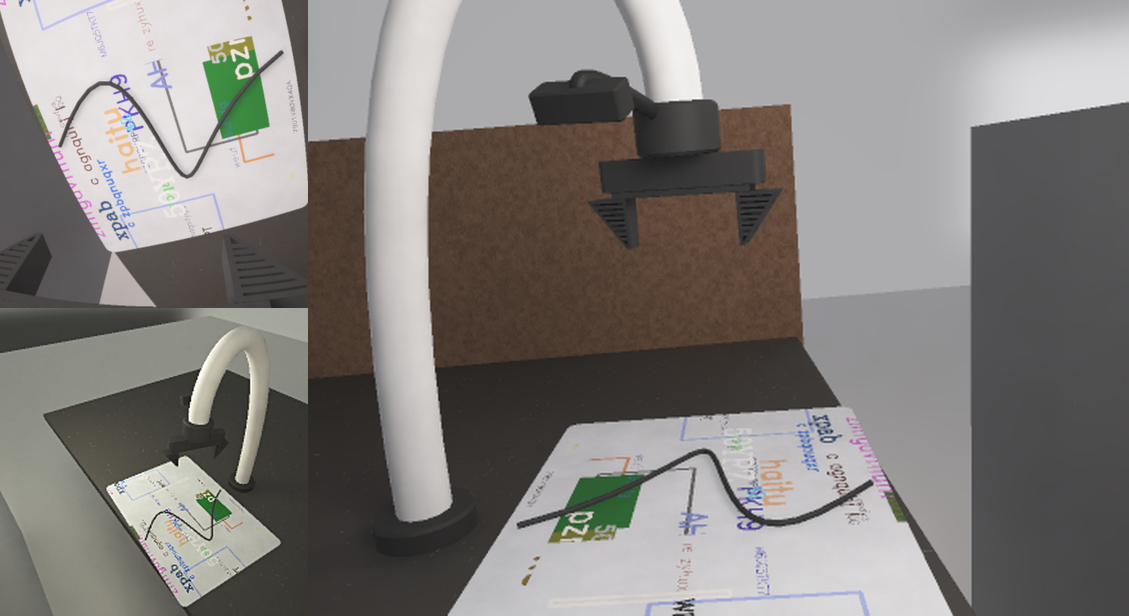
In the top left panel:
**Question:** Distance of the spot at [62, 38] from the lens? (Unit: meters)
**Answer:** 0.323 m

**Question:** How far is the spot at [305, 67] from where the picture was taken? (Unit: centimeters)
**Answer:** 30.8 cm

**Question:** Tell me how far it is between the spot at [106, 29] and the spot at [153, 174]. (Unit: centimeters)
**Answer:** 20.6 cm

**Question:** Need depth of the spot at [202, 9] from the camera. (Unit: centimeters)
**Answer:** 29.4 cm

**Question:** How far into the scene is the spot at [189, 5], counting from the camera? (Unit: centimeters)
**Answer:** 29.4 cm

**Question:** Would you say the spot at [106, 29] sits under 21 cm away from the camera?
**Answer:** no

